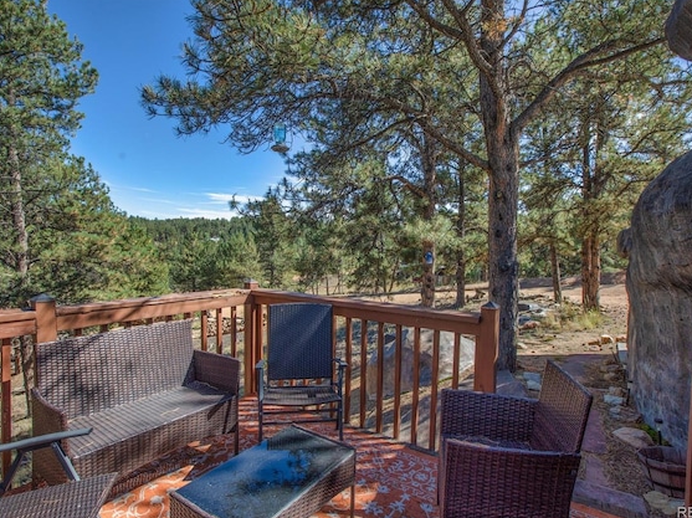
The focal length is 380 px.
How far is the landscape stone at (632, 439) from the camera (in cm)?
367.7
